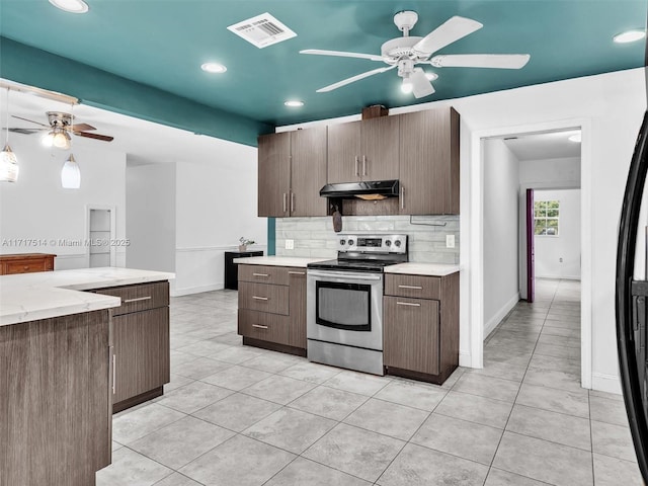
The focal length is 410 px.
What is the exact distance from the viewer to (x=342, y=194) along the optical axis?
3801mm

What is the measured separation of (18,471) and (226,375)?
1.86 metres

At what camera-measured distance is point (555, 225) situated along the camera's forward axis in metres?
10.0

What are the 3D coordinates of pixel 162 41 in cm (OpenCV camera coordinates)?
(-103, -129, 260)

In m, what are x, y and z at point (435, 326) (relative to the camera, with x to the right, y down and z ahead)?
(0.85, 0.63, 3.09)

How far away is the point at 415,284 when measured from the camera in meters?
3.17

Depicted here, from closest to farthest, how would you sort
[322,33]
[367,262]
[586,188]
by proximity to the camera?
[322,33] < [586,188] < [367,262]

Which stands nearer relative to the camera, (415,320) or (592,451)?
(592,451)

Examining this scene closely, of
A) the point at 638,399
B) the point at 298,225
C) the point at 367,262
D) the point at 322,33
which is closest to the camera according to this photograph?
the point at 638,399

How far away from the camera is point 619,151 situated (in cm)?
301

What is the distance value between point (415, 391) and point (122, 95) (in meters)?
3.24

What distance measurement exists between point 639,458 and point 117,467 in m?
2.27

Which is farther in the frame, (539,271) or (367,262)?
(539,271)

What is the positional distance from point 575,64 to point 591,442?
97.8 inches

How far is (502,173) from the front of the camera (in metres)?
5.51

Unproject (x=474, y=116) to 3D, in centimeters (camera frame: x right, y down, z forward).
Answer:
(132, -110, 357)

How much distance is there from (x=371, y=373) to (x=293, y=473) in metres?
1.46

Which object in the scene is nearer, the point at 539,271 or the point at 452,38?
the point at 452,38

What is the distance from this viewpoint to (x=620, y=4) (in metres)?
2.12

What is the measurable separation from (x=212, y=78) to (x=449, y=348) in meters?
2.89

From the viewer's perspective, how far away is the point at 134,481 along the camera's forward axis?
6.44ft

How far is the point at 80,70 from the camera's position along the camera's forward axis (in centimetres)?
297

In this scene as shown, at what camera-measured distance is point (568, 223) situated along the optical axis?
9.82 metres
